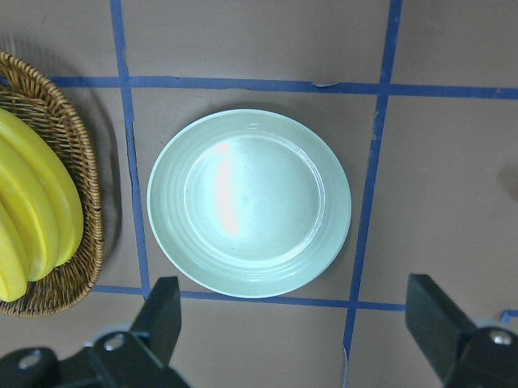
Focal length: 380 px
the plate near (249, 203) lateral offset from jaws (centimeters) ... 3.2 left
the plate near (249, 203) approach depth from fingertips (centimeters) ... 22.2
